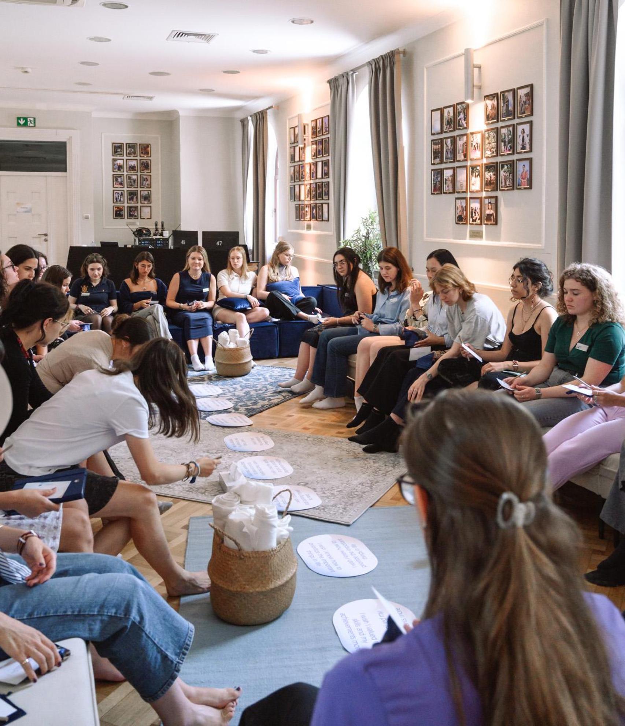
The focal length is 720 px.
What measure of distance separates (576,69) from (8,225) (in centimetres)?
1119

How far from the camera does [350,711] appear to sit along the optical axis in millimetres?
868

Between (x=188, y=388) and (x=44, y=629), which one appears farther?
(x=188, y=388)

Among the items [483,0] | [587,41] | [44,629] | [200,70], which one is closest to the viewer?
[44,629]

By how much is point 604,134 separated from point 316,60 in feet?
16.3

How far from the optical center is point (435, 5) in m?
6.52

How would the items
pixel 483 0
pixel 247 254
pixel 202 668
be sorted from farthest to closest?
pixel 247 254, pixel 483 0, pixel 202 668

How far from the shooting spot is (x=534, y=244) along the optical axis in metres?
5.84

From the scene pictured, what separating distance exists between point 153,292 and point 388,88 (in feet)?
11.2

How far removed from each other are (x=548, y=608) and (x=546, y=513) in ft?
0.36

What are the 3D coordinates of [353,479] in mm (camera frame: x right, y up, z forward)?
(248, -699, 4352)

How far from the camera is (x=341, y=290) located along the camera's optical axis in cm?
657

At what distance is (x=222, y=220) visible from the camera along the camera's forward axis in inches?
555

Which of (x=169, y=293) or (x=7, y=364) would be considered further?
(x=169, y=293)

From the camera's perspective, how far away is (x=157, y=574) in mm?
3121

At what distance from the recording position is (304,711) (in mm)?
1471

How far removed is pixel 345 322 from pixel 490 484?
5.58 meters

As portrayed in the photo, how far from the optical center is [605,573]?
300 cm

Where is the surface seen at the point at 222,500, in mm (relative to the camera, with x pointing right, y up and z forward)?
(-355, -542, 2842)

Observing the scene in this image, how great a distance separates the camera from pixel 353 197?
914 centimetres

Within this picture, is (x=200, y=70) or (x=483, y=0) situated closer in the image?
(x=483, y=0)

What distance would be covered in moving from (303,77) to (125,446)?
264 inches

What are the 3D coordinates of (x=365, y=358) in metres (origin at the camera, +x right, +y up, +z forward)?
(0.41, 0.04, 5.69)
